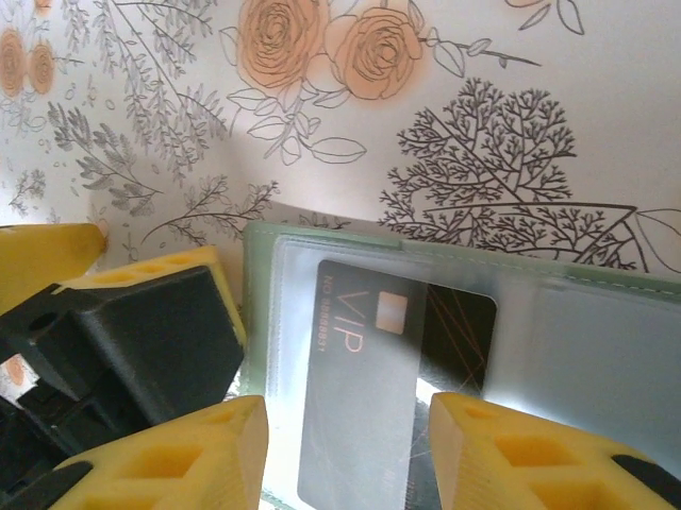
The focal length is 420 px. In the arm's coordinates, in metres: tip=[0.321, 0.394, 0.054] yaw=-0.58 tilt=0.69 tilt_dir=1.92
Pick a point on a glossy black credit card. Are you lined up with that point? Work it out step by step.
Glossy black credit card: at (396, 340)
Where the gripper would land if lowered straight down: (409, 371)
Error right in the picture ≈ -0.004 m
Error up in the picture ≈ 0.008 m
Picture right, in the arm's axes = (cos(yaw), sin(yaw)) = (cos(-0.58), sin(-0.58)) = (0.836, -0.548)
Picture up, in the arm's axes = (-sin(yaw), cos(yaw)) = (0.548, 0.836)
Move = error right × picture right + error up × picture up = -0.004 × (0.836, -0.548) + 0.008 × (0.548, 0.836) = (0.001, 0.009) m
Target = tip + move = (0.321, 0.394) + (0.001, 0.009) = (0.322, 0.403) m
Distance to move = √(0.001² + 0.009²) = 0.009 m
Lined up (within 0.02 m)? 0.009 < 0.02, so yes
